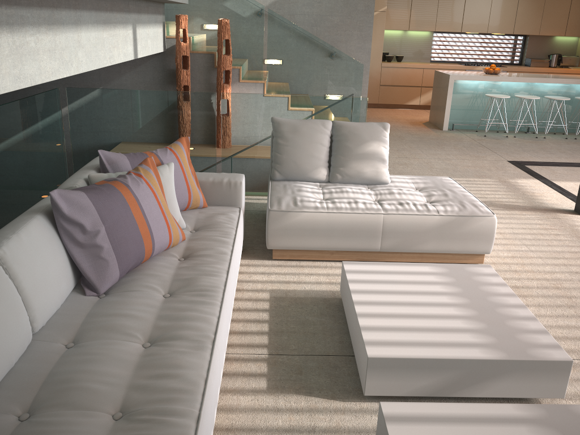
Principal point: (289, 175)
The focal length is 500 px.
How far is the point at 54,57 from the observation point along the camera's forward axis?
3.18m

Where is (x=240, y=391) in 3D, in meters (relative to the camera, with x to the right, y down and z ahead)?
(-0.22, 0.98, 2.27)

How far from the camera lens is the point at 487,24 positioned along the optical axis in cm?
990

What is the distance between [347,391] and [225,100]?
2908 mm

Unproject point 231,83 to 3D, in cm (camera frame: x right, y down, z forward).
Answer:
(-76, -119, 649)

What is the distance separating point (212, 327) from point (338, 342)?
0.86m

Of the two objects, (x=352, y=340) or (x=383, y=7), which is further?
(x=383, y=7)

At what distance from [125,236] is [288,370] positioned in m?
1.01

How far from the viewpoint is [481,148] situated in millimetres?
7050

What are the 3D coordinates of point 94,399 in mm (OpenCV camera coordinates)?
(-644, 738, 1648)

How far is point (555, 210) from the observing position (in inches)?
186

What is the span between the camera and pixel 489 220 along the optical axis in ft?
11.2

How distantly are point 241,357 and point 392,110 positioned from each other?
8.13m

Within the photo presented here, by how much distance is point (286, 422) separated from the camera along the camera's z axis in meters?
2.10

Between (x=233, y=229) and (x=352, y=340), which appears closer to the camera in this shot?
(x=352, y=340)

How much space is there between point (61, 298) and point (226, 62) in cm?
450

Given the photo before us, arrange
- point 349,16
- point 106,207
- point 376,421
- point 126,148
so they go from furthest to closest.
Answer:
point 349,16, point 126,148, point 106,207, point 376,421

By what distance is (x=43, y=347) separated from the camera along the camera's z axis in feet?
6.28

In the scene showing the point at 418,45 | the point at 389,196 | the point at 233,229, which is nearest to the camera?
the point at 233,229

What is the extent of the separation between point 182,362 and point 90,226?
82cm

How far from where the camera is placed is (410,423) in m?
1.80

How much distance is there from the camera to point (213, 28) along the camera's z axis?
20.9 ft

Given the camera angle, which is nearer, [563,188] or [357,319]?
[357,319]
